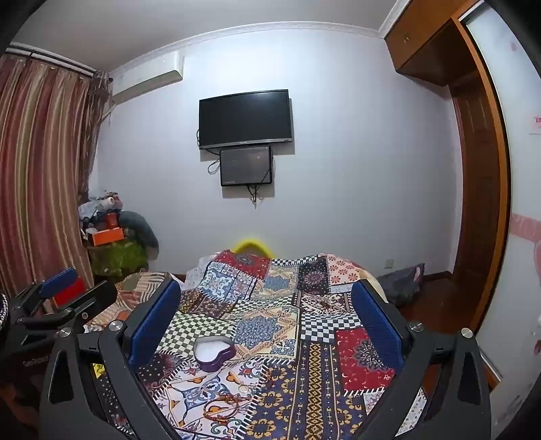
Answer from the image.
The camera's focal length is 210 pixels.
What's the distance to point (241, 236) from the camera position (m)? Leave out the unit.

1.692

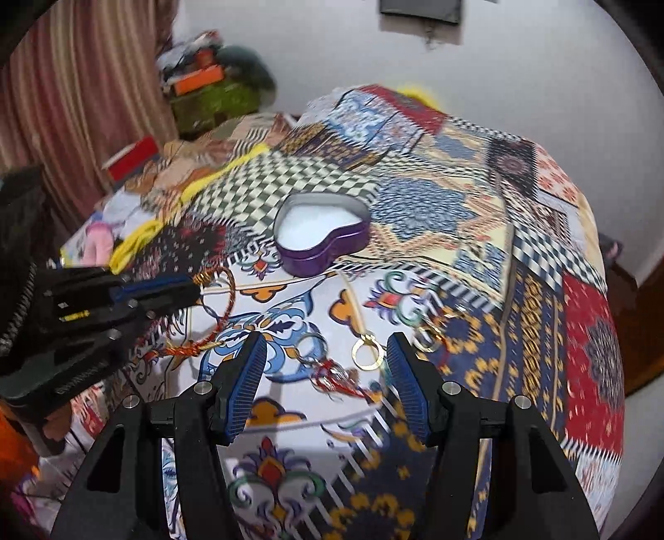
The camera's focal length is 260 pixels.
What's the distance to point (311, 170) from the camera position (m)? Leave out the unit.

0.361

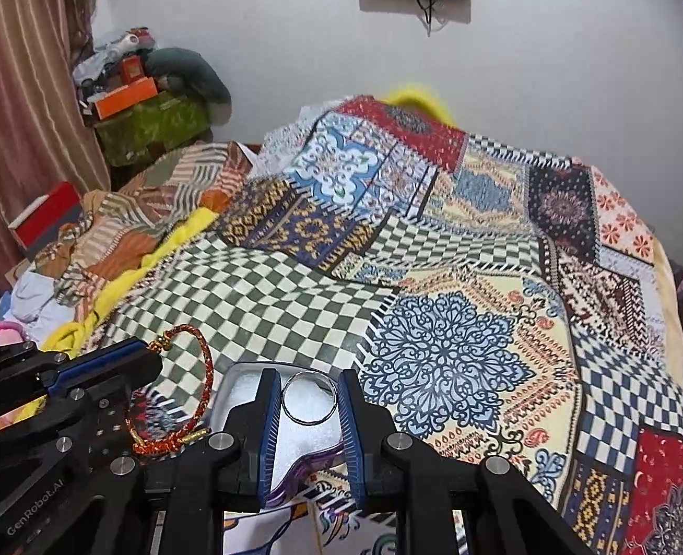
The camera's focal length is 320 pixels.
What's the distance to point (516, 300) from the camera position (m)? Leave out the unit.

0.262

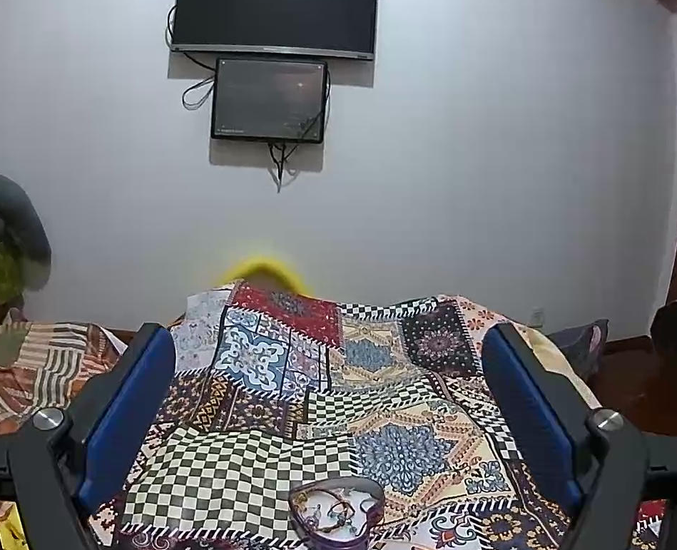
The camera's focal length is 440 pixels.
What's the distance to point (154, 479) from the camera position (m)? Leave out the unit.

0.446

